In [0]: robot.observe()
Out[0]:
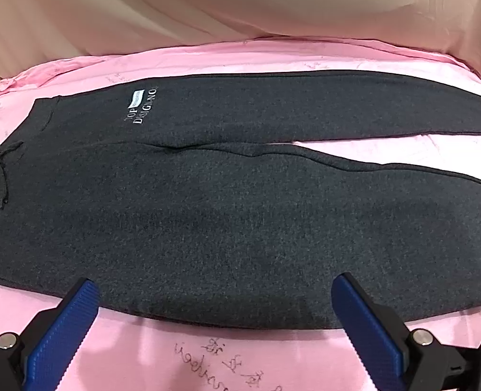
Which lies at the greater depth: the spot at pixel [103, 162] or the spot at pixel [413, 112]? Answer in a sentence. Comparing the spot at pixel [413, 112] and the spot at pixel [103, 162], the more distant object is the spot at pixel [413, 112].
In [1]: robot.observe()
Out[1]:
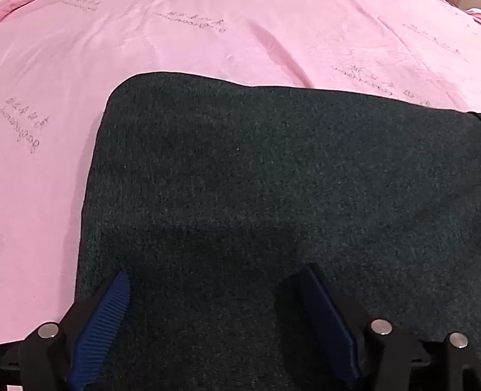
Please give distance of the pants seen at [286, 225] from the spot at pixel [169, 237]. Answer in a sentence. A string stretched from the pants seen at [286, 225] to the spot at pixel [169, 237] would measure 5.1 centimetres.
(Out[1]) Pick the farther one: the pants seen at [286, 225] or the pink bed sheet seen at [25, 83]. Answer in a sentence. Between the pink bed sheet seen at [25, 83] and the pants seen at [286, 225], the one that lies farther from the camera is the pink bed sheet.
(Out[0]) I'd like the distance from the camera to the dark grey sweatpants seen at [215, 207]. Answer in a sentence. From the look of it, the dark grey sweatpants seen at [215, 207] are 24.4 centimetres from the camera.
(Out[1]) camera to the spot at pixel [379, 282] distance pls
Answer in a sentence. Along the camera's viewing axis, the spot at pixel [379, 282] is 11.4 centimetres out.
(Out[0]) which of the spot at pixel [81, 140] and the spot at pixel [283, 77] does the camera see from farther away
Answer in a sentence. Of the spot at pixel [81, 140] and the spot at pixel [283, 77], the camera is farther from the spot at pixel [283, 77].
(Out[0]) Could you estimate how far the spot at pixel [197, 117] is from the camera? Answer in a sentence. The camera is separated from the spot at pixel [197, 117] by 34.7 centimetres.
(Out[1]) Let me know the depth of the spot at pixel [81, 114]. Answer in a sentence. The distance from the camera to the spot at pixel [81, 114] is 20.3 centimetres.
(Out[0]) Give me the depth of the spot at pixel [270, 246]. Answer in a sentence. The camera is separated from the spot at pixel [270, 246] by 21.8 centimetres.
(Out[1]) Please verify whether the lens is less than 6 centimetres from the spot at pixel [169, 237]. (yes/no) no
